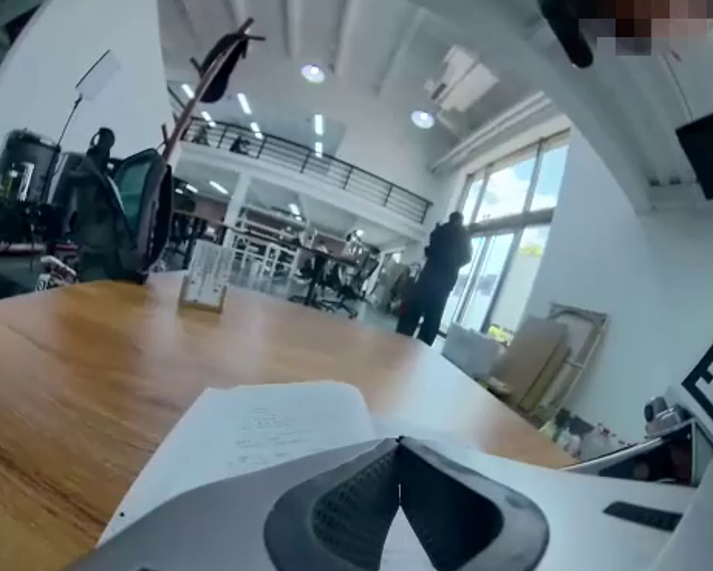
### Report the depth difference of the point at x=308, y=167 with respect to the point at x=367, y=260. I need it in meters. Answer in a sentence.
From the viewpoint, the point at x=308, y=167 is farther than the point at x=367, y=260 by approximately 2.71 m.

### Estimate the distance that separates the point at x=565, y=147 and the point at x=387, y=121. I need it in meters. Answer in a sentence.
The Euclidean distance from the point at x=565, y=147 to the point at x=387, y=121 measures 4.34 m.

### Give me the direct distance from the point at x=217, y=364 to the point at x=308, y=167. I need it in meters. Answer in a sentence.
The direct distance between the point at x=217, y=364 and the point at x=308, y=167 works out to 6.72 m.

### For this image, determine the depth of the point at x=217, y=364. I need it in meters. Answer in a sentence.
The depth of the point at x=217, y=364 is 0.29 m.

